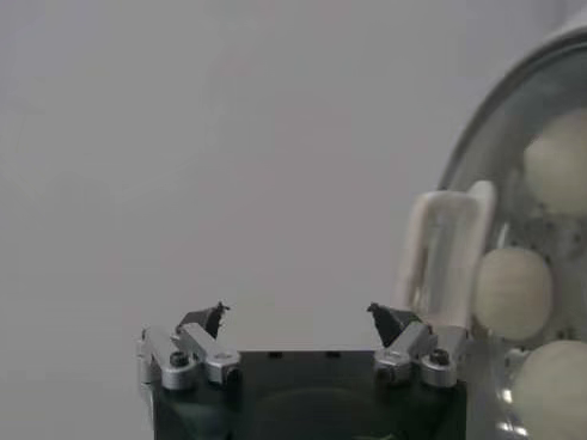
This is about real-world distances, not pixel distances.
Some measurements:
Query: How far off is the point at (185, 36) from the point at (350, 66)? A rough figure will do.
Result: About 25 centimetres.
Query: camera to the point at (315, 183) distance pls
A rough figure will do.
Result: Roughly 56 centimetres.
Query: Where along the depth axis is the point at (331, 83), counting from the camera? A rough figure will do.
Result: It's 58 centimetres away.
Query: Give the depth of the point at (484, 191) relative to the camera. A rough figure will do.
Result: That's 32 centimetres.
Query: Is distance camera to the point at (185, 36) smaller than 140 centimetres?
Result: yes
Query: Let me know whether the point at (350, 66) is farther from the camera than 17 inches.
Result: yes
